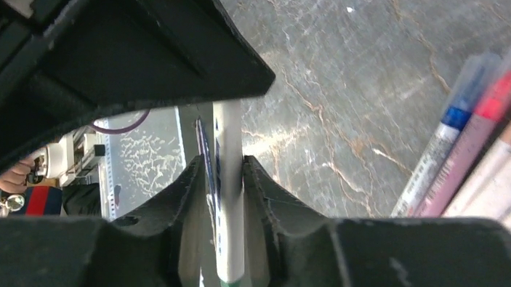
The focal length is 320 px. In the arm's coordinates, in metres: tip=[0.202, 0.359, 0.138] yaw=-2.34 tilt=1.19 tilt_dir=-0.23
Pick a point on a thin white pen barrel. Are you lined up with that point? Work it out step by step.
Thin white pen barrel: pixel (226, 110)
Where the gripper would land, going straight down: (367, 153)
Gap right in the picture ≈ 0.015 m, ignoring height (the point only appears left of the landing spot because of the viewpoint)
Gap up in the picture ≈ 0.022 m
Picture right, in the arm's axes = (cos(yaw), sin(yaw)) = (cos(-2.34), sin(-2.34)) = (-0.696, -0.718)
Picture up, in the arm's axes = (-sin(yaw), cos(yaw)) = (0.718, -0.696)
Move = gap right × picture right + gap up × picture up = 0.015 × (-0.696, -0.718) + 0.022 × (0.718, -0.696) = (0.005, -0.026) m
New position = tip + move = (0.202, 0.359) + (0.005, -0.026) = (0.207, 0.333) m
Length of the move = √(0.005² + (-0.026)²) = 0.026 m
Lined up (within 0.02 m)? 0.026 ≥ 0.02, so no
